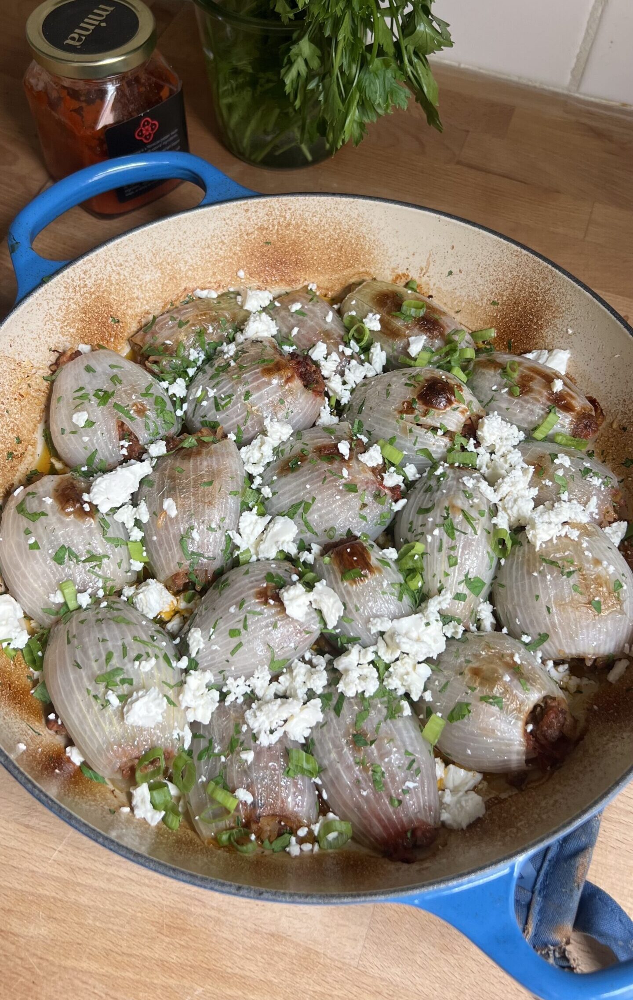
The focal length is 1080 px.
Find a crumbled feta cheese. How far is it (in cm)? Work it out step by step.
Pixel: (557, 520)
Edges: (526, 533), (596, 504)
Span in the image = √((596 - 526)² + (533 - 504)²) = 76 px
Real span ≈ 3.3 cm
Depth = focal length × real span / span in the image = 1080 × 3.3 / 76 = 46.9 cm
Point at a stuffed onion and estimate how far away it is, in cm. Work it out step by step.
Pixel: (115, 686)
Edges: (91, 606), (131, 778)
Span in the image = √((131 - 91)² + (778 - 606)²) = 177 px
Real span ≈ 7.0 cm
Depth = focal length × real span / span in the image = 1080 × 7.0 / 177 = 42.7 cm
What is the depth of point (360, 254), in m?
0.56
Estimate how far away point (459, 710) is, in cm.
43.1
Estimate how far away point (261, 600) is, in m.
0.44
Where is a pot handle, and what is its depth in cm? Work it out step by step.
Pixel: (101, 185)
Edges: (7, 241), (205, 161)
Span in the image = √((205 - 7)² + (241 - 161)²) = 214 px
Real span ≈ 10.4 cm
Depth = focal length × real span / span in the image = 1080 × 10.4 / 214 = 52.5 cm
